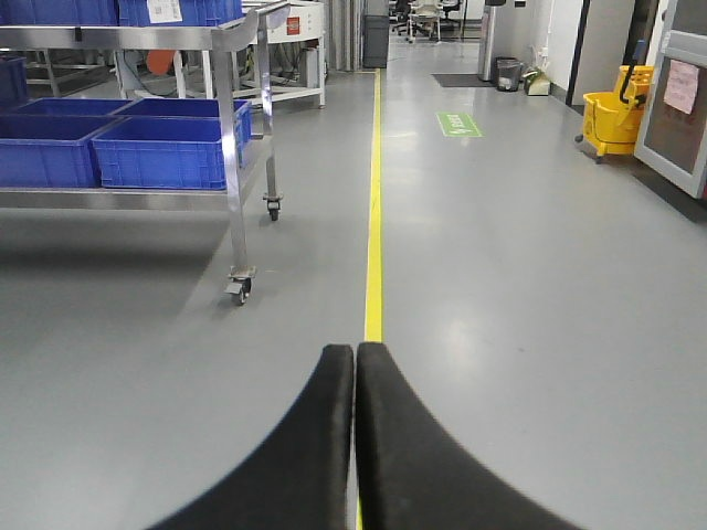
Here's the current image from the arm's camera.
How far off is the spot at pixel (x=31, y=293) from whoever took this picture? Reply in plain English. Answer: It's 1.94 m away.
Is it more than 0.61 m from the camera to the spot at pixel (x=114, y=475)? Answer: yes
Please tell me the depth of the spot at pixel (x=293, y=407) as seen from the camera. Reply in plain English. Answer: 0.09 m.
